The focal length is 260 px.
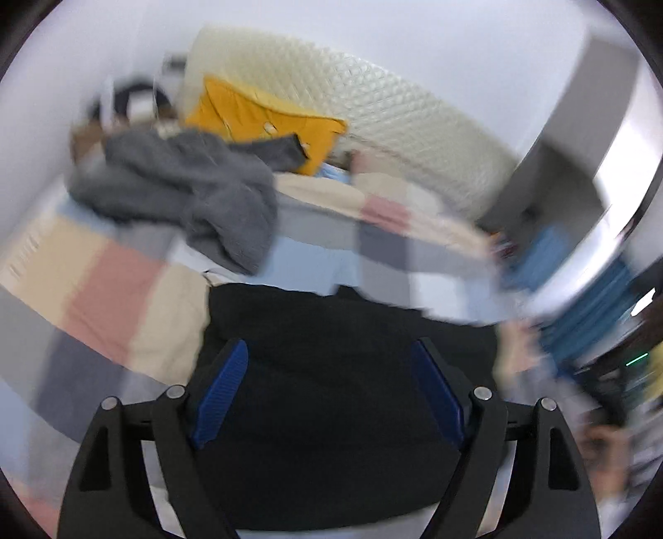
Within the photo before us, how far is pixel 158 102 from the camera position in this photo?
80.6 centimetres

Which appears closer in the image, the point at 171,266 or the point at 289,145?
the point at 171,266

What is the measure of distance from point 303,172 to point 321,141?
158mm

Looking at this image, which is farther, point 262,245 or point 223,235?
point 262,245

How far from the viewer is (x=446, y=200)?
1090 millimetres

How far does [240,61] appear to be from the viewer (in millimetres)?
732

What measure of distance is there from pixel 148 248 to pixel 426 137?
3.743 ft

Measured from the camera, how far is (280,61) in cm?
75.6

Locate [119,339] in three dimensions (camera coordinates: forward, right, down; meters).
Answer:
(0.283, -0.327, 0.105)

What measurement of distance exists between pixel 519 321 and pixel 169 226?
3.716 ft

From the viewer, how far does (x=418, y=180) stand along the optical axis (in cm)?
113.2

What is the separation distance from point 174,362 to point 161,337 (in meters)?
0.051

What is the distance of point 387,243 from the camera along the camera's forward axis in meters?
0.732

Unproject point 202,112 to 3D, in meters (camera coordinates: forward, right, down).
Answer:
(0.748, -0.490, -0.616)

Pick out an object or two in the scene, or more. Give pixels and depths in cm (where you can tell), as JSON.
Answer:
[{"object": "yellow garment", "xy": [265, 120], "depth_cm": 82.2}, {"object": "black garment", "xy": [331, 373]}, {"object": "checked bedspread", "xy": [116, 299], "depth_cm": 32.9}, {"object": "cream quilted headboard", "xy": [394, 120], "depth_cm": 94.9}, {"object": "crumpled grey garment", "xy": [186, 194], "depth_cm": 49.4}]

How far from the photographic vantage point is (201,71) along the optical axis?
0.727 m

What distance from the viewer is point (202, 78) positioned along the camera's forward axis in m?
0.749

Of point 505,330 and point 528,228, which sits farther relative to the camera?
point 528,228
